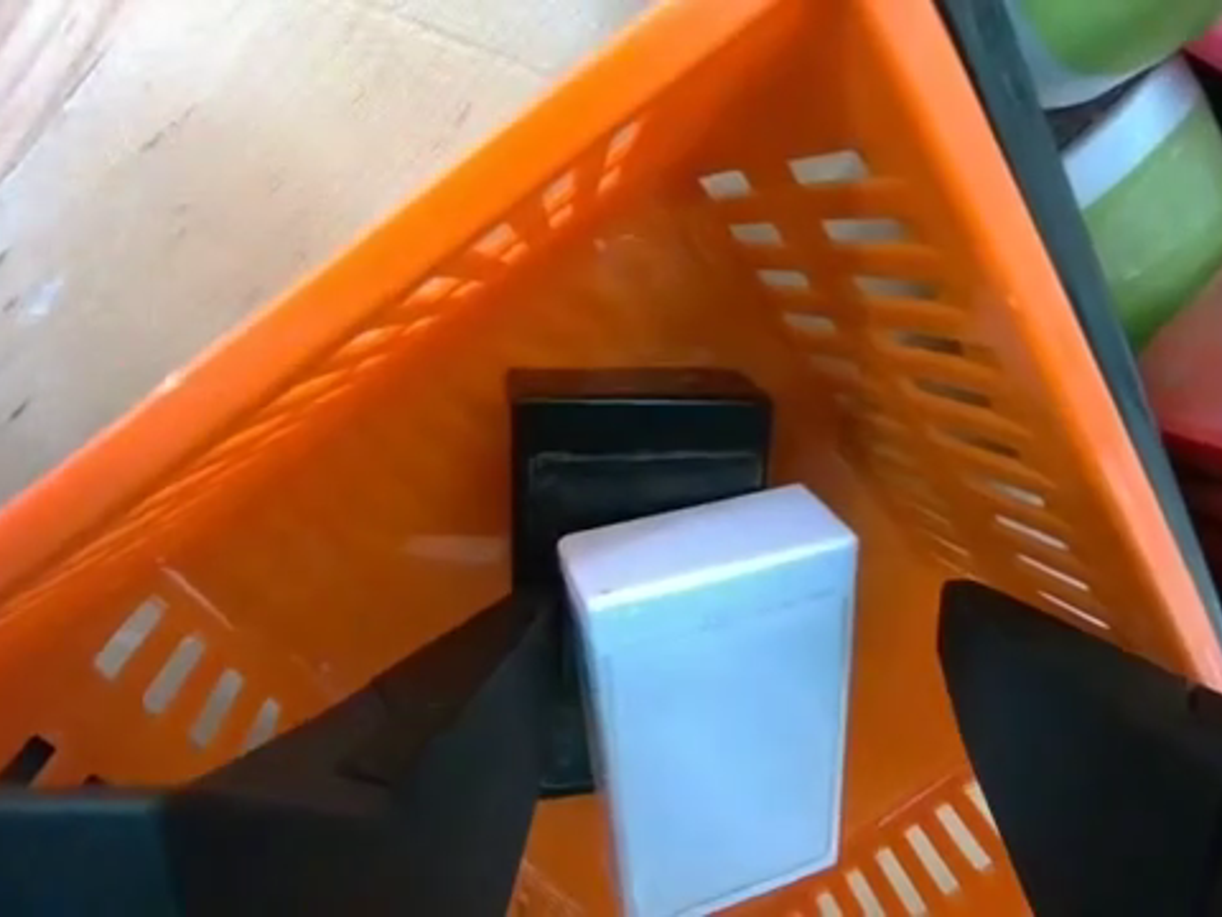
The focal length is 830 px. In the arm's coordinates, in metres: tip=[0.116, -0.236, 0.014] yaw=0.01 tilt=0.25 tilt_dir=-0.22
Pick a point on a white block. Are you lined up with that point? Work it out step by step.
White block: at (714, 676)
Where the gripper would land: (758, 610)
Error right in the image ~ -0.010 m
Error up in the image ~ -0.001 m
Image right, in the arm's axes = (cos(yaw), sin(yaw)) = (cos(0.01), sin(0.01)) = (1.000, 0.010)
Image up, in the arm's axes = (-sin(yaw), cos(yaw)) = (-0.010, 1.000)
Move = error right * image right + error up * image up = -0.010 * (1.000, 0.010) + (-0.001) * (-0.010, 1.000) = (-0.010, -0.001) m
Goal = tip + move = (0.116, -0.236) + (-0.010, -0.001) = (0.106, -0.237) m
Length of the move = sqrt((-0.010)**2 + (-0.001)**2) = 0.010 m
Lined up (within 0.02 m)? 0.010 < 0.02, so yes
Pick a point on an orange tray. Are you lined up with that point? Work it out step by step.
Orange tray: at (370, 533)
Where the gripper would land: (758, 610)
Error right in the image ~ -0.052 m
Error up in the image ~ 0.004 m
Image right, in the arm's axes = (cos(yaw), sin(yaw)) = (cos(0.01), sin(0.01)) = (1.000, 0.010)
Image up, in the arm's axes = (-sin(yaw), cos(yaw)) = (-0.010, 1.000)
Move = error right * image right + error up * image up = -0.052 * (1.000, 0.010) + 0.004 * (-0.010, 1.000) = (-0.052, 0.003) m
Goal = tip + move = (0.116, -0.236) + (-0.052, 0.003) = (0.064, -0.233) m
Length of the move = sqrt((-0.052)**2 + 0.003**2) = 0.052 m
Lined up (within 0.02 m)? 0.052 >= 0.02, so no
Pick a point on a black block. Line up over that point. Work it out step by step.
Black block: at (635, 459)
Where the gripper would land: (758, 610)
Error right in the image ~ -0.015 m
Error up in the image ~ 0.020 m
Image right, in the arm's axes = (cos(yaw), sin(yaw)) = (cos(0.01), sin(0.01)) = (1.000, 0.010)
Image up, in the arm's axes = (-sin(yaw), cos(yaw)) = (-0.010, 1.000)
Move = error right * image right + error up * image up = -0.015 * (1.000, 0.010) + 0.020 * (-0.010, 1.000) = (-0.015, 0.020) m
Goal = tip + move = (0.116, -0.236) + (-0.015, 0.020) = (0.101, -0.216) m
Length of the move = sqrt((-0.015)**2 + 0.020**2) = 0.025 m
Lined up to begin with (within 0.02 m)? 0.025 >= 0.02, so no
